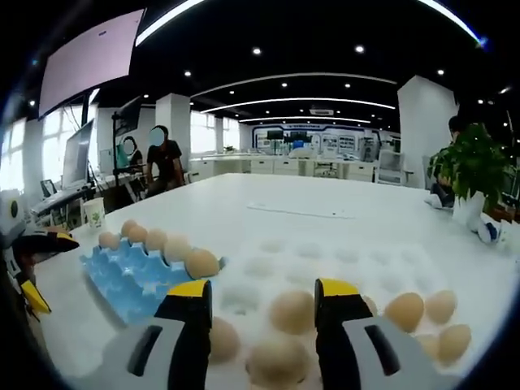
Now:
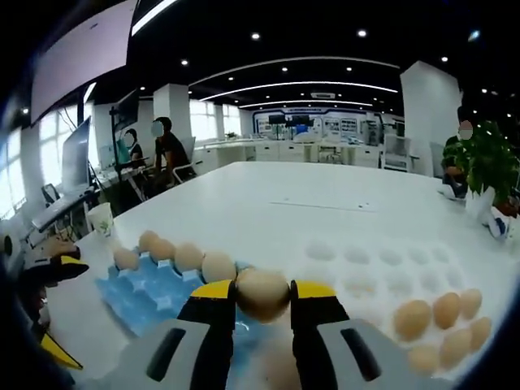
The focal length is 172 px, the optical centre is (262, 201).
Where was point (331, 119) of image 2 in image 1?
[329, 136]
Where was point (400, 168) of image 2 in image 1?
[393, 183]
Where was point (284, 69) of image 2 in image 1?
[284, 85]
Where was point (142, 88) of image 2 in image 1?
[146, 95]
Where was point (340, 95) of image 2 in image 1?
[338, 112]
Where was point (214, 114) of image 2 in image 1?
[215, 126]
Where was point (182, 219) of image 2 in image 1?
[166, 218]
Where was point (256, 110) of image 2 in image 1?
[256, 124]
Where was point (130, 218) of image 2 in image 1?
[120, 214]
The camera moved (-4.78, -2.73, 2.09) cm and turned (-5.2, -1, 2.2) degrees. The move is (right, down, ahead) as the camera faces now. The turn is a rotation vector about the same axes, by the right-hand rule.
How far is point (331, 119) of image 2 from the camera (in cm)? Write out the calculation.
Match in image 1: (329, 136)
Lens distortion: too large to triangulate
Estimated depth ~ 534.9 cm
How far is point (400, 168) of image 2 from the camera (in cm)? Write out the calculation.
Match in image 1: (393, 183)
Lens distortion: too large to triangulate
Estimated depth ~ 190.6 cm
